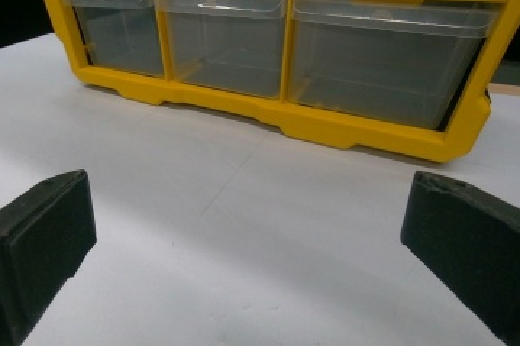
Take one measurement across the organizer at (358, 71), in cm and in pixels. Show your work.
Actual size ≈ 37.0 cm
Opposite edges: (81, 80), (488, 80)
Size in pixels = 488 - 81 = 407 px
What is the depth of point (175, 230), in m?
0.192
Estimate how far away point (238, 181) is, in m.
0.226
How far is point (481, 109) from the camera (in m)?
0.191
